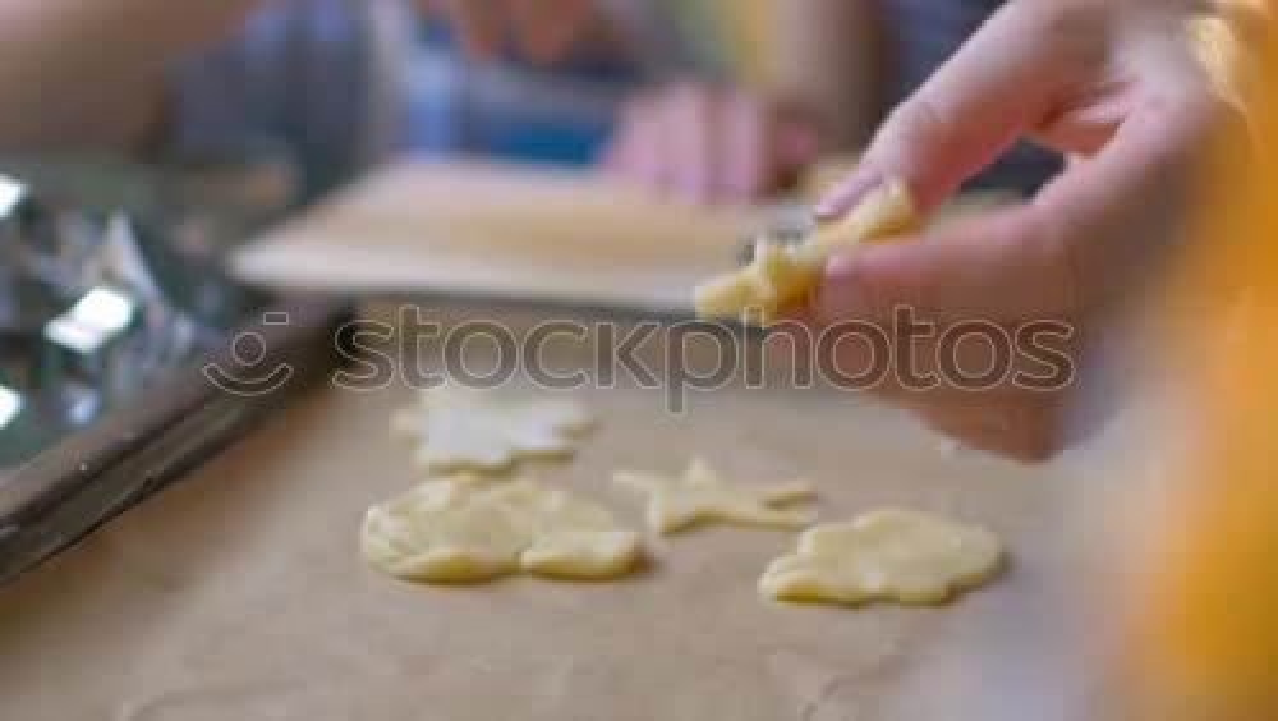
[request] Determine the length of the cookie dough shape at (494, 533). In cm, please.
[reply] 7.7
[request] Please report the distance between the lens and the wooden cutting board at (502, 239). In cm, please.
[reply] 88.5
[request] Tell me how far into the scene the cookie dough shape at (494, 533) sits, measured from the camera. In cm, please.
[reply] 66.3
